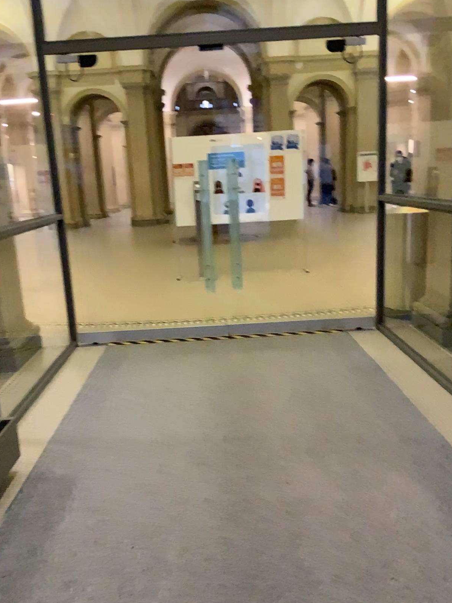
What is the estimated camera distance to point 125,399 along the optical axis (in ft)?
12.7

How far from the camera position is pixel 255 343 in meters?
4.89

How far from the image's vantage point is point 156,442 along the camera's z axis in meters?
3.24

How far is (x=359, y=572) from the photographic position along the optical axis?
2103 millimetres

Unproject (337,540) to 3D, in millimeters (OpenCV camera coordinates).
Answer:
(423, 914, 2283)

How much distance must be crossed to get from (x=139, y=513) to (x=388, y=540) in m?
1.02

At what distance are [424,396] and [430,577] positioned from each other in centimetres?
173

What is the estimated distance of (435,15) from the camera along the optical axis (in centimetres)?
445

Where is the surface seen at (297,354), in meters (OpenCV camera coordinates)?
(0.54, 0.40, 4.57)

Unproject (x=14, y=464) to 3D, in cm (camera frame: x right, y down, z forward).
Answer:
(-107, 83, 299)

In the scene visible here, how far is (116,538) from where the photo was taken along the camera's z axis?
2358 millimetres

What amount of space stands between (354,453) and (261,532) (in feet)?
2.69

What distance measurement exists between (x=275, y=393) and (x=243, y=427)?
1.73 ft

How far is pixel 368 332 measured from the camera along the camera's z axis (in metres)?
4.91

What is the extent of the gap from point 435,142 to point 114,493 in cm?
356

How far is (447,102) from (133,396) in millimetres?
3157

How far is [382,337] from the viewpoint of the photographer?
477 cm

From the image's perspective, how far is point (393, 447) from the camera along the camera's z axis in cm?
303
